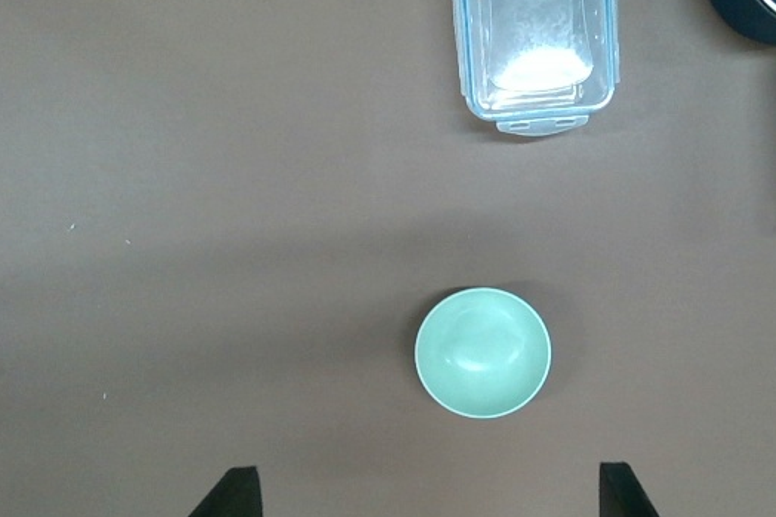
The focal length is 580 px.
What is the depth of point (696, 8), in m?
0.55
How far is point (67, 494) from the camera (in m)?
0.65
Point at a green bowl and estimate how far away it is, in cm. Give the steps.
Location: (483, 344)
Opposite edges: (415, 353), (550, 353)
Span in the image = 550 - 415 = 135 px
True span: about 13.8 cm
Depth = focal length * true span / span in the image = 580 * 13.8 / 135 = 59.3 cm
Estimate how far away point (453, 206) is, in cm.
59.0
